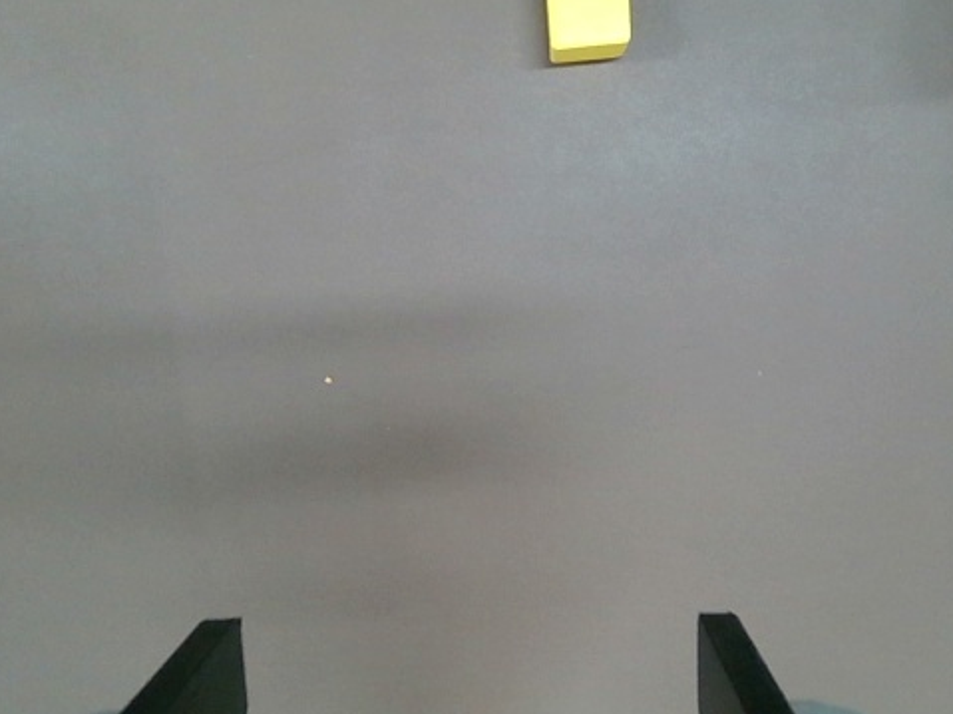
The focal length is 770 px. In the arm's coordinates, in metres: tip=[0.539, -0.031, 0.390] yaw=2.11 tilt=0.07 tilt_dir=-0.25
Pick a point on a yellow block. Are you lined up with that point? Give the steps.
Yellow block: pixel (589, 12)
Spot straight below the gripper: (528, 343)
Gap right in the image ≈ 0.042 m
Gap up in the image ≈ 0.212 m
Image right, in the arm's axes = (cos(yaw), sin(yaw)) = (cos(2.11), sin(2.11)) = (-0.513, 0.858)
Image up, in the arm's axes = (-sin(yaw), cos(yaw)) = (-0.858, -0.513)
Move = gap right × image right + gap up × image up = 0.042 × (-0.513, 0.858) + 0.212 × (-0.858, -0.513) = (-0.203, -0.073) m
Target = tip + move = (0.539, -0.031) + (-0.203, -0.073) = (0.336, -0.104) m
Distance to move = √((-0.203)² + (-0.073)²) = 0.216 m
Lined up (within 0.02 m)? 0.216 ≥ 0.02, so no
